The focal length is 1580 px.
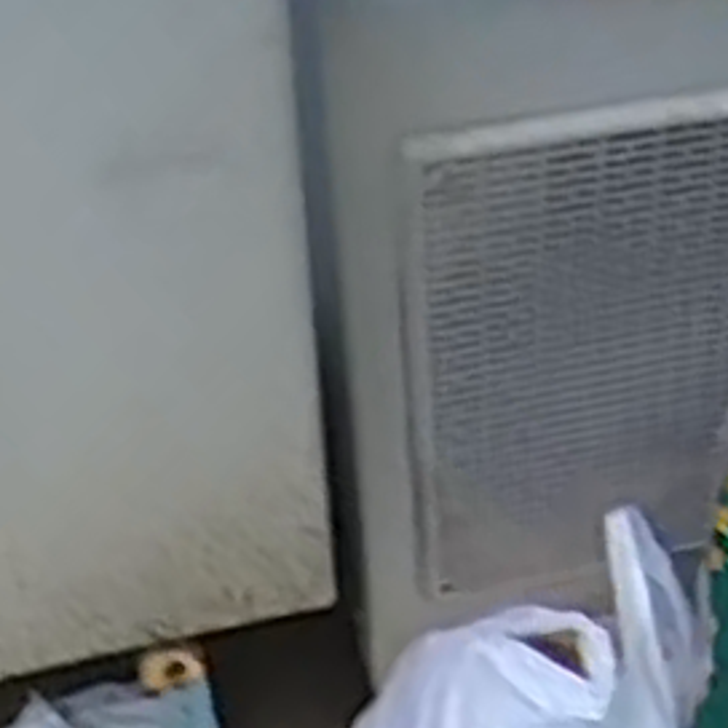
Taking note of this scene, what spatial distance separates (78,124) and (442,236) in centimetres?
36.1

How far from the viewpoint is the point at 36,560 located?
4.142 ft

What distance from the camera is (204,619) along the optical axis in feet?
4.404

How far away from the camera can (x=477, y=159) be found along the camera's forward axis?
1.254 meters

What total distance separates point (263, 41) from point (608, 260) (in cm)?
41.5

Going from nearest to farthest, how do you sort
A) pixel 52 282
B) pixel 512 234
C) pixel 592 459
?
pixel 52 282 < pixel 512 234 < pixel 592 459

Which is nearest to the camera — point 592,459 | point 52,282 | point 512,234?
point 52,282

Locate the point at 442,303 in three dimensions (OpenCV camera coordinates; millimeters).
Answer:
(67, -51, 1334)

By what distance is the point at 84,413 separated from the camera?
118.2cm

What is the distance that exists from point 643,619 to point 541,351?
0.305 metres

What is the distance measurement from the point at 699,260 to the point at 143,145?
0.539m

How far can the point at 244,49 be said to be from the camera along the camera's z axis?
1.059 m

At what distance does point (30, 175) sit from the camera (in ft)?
3.448

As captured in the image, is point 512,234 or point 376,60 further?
point 512,234

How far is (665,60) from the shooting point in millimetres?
1236

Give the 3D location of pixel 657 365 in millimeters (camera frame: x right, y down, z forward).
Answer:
(266, 2, 1422)

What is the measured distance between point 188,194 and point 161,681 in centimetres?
46.4

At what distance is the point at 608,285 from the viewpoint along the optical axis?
4.482 feet

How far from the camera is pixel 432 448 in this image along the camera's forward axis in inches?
56.09

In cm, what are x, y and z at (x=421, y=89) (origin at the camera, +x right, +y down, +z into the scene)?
(4.4, -20.9, 120.0)

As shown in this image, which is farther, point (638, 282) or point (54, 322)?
point (638, 282)

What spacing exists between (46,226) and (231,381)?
0.194m

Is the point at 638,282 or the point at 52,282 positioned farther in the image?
the point at 638,282
